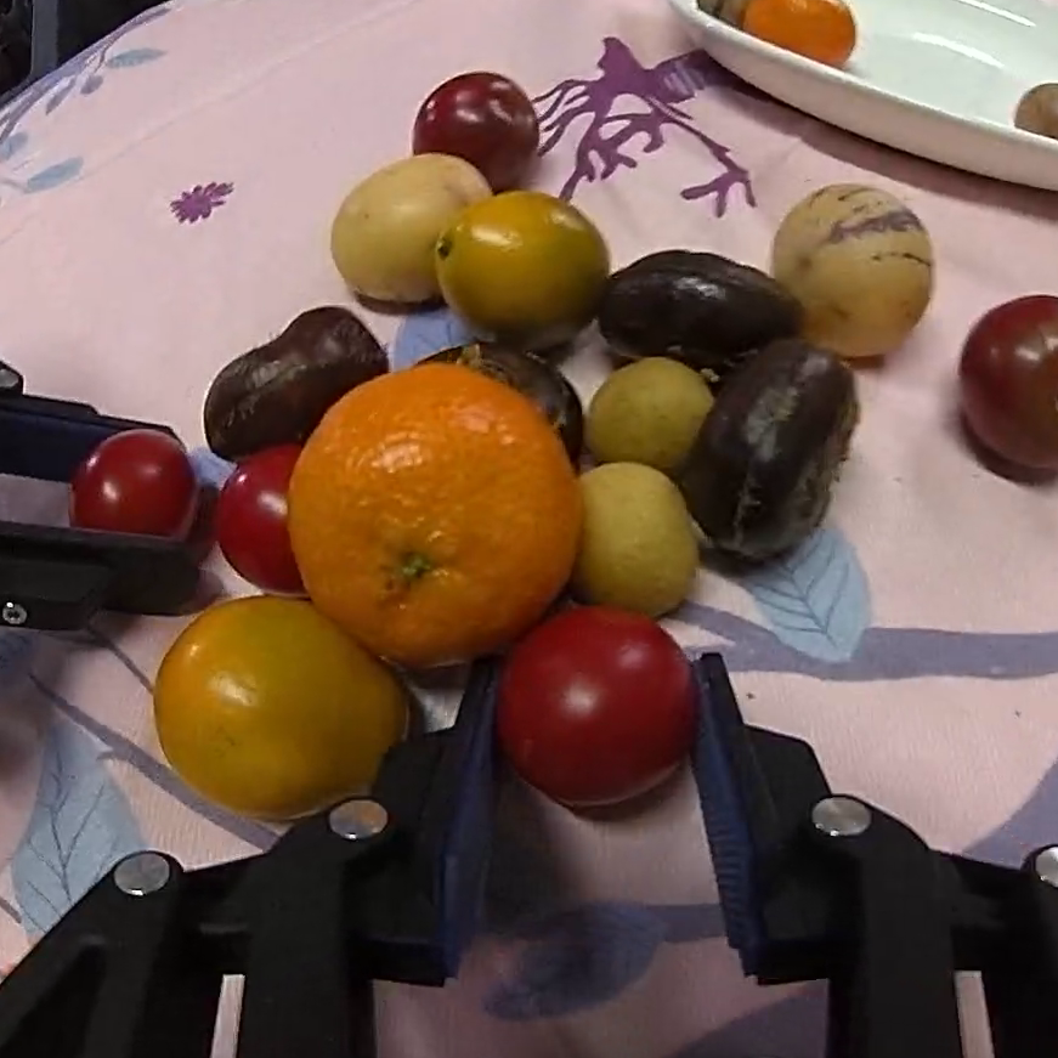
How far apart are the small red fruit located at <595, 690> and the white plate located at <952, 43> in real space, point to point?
374 mm or so.
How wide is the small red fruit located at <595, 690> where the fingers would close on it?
Best guess: 28 mm.
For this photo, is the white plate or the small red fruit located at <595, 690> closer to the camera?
The small red fruit, by the look of it.
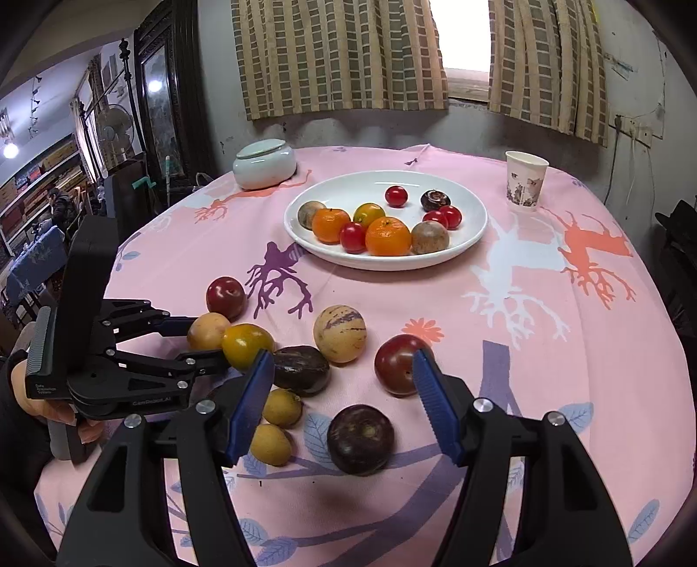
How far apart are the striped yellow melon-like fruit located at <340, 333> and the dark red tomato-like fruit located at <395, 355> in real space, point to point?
39 mm or so.
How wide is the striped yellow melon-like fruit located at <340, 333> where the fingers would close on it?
Best guess: 36 mm.
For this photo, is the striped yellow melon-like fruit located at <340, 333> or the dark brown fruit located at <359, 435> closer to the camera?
The dark brown fruit, by the look of it.
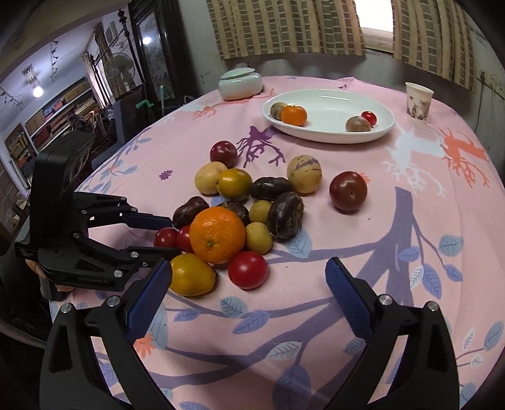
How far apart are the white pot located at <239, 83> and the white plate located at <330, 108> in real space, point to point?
274 mm or so.
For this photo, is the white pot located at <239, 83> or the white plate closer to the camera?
The white plate, by the look of it.
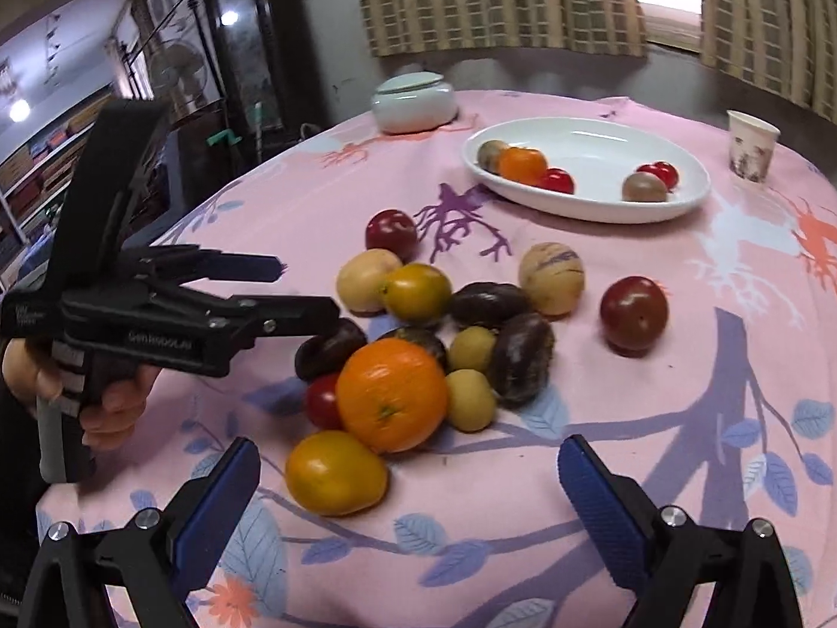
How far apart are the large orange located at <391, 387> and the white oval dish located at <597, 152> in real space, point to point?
384 mm or so.
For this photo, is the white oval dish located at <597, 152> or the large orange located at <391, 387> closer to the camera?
The large orange, by the look of it.
